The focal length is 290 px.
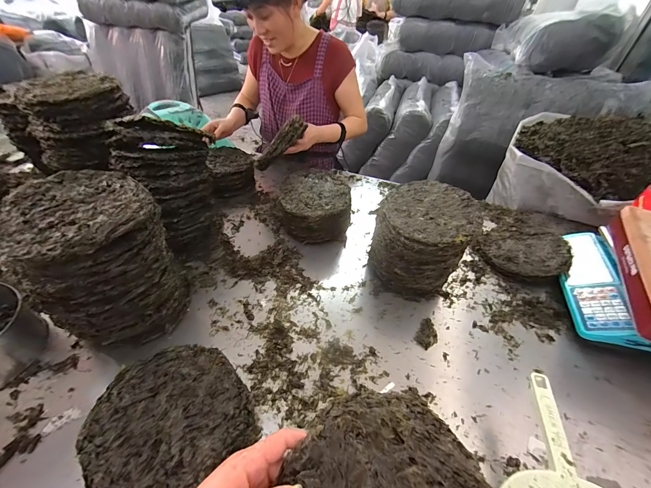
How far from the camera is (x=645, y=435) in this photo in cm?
49.5

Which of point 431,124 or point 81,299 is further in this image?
point 431,124

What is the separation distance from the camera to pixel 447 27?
7.118ft

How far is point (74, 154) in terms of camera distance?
679 millimetres

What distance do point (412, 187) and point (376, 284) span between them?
24.5cm

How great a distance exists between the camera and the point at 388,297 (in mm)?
688

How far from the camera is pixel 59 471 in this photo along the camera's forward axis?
1.319 ft

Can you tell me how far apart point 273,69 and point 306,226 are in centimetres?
65.0

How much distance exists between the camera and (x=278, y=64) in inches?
39.62

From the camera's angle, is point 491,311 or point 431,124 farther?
point 431,124

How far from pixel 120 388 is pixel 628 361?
0.949m

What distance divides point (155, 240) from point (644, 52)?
101.20 inches

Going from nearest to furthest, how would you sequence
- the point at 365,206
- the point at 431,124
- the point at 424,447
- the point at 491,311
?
1. the point at 424,447
2. the point at 491,311
3. the point at 365,206
4. the point at 431,124

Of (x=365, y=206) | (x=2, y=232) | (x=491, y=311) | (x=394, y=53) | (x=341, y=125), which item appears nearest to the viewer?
(x=2, y=232)

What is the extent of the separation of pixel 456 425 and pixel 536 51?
1.785m

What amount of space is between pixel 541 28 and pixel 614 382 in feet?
5.195

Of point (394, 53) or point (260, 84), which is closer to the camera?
point (260, 84)

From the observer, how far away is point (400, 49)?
2281 millimetres

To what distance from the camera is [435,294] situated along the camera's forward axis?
692 mm

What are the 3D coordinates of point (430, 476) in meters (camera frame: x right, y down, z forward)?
(0.084, 0.188, 0.231)

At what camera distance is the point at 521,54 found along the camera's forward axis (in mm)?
1428

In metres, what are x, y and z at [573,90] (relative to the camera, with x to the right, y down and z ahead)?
(1.169, -0.726, 1.354)

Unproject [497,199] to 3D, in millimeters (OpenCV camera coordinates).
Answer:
(710, -184, 1182)
